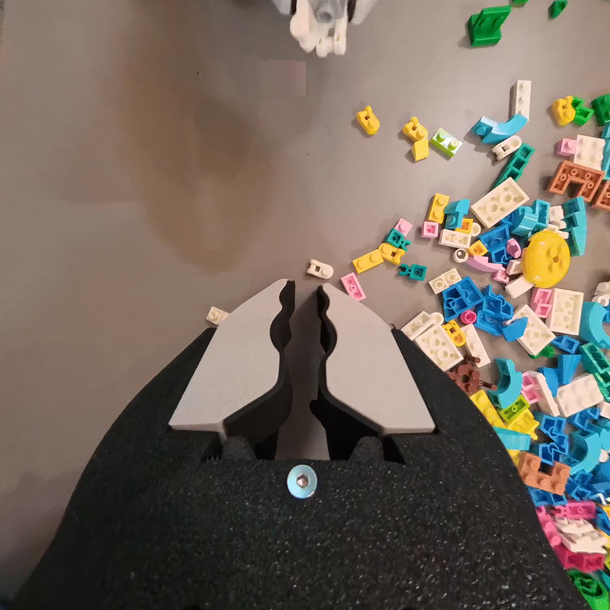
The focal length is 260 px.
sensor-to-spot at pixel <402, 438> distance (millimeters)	61
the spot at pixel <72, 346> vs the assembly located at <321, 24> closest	assembly located at <321, 24>
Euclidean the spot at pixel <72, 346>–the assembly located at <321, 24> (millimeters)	184
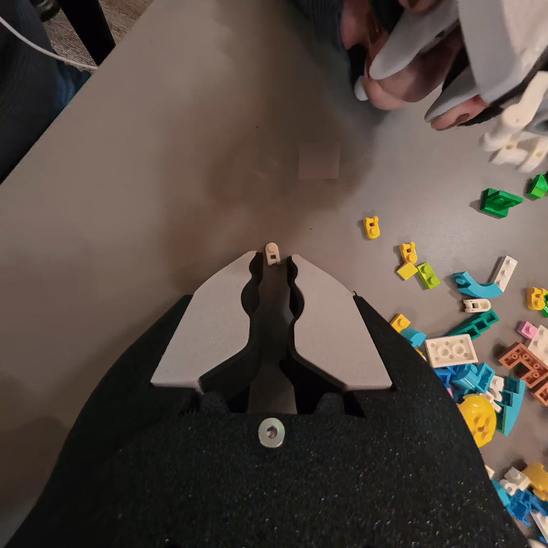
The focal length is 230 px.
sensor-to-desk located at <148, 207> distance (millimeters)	147
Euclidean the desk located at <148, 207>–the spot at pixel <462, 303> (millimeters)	212
